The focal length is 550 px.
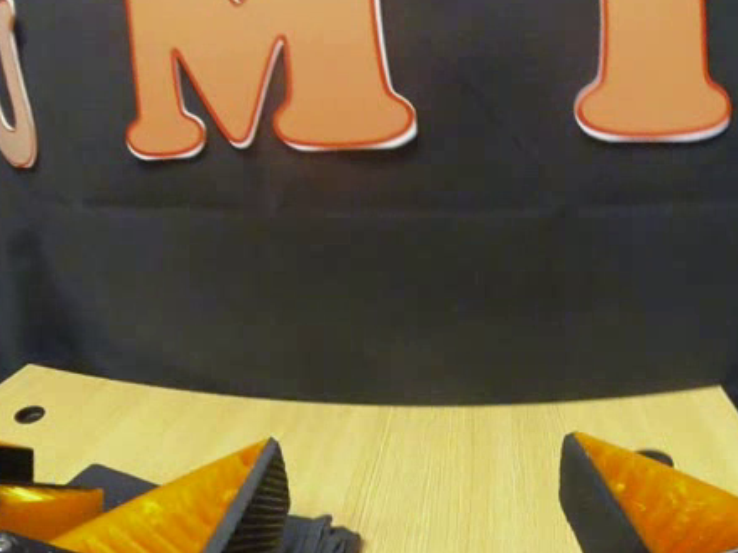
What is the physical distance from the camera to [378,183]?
22.01 inches

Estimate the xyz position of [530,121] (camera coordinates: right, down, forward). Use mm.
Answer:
(162, -174, 499)

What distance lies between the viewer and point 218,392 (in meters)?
0.761

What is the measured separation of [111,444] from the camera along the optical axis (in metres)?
0.662

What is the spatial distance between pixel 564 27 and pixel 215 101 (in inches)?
14.99

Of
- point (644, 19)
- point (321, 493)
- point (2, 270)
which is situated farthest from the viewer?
point (2, 270)

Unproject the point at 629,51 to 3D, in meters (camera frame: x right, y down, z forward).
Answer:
(0.258, -0.249, 0.443)

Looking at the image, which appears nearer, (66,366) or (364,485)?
(364,485)

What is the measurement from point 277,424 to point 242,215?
0.321 meters

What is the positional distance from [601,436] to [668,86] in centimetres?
46.0

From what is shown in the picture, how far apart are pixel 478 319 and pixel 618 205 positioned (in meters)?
0.218

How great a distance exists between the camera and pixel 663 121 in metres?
0.471

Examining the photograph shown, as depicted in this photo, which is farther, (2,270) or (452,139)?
(2,270)

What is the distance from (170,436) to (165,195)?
0.370 meters

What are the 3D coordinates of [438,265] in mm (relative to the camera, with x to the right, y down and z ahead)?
(77, -13, 594)

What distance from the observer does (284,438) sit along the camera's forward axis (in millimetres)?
669

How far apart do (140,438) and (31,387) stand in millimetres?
316

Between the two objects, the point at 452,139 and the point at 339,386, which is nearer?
the point at 452,139

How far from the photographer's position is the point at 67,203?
26.26 inches

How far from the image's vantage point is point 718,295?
1.836 ft

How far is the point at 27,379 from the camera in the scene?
2.767 ft

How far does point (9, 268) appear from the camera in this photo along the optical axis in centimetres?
76.4

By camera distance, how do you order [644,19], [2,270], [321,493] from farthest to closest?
[2,270]
[321,493]
[644,19]
